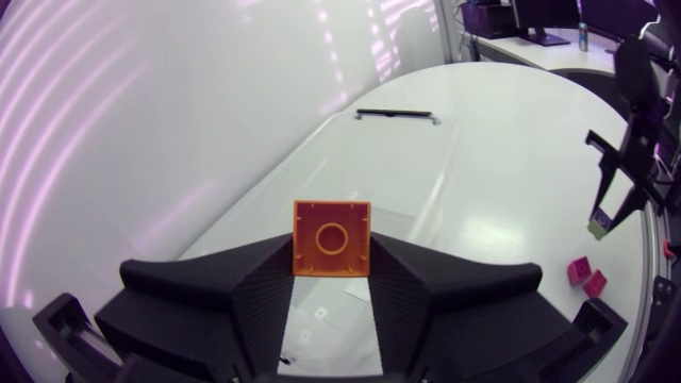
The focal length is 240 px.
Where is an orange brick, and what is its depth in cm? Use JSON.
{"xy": [332, 236], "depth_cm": 9.7}
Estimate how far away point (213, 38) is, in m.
0.437
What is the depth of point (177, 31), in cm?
37.3
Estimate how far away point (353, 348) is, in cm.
25.0
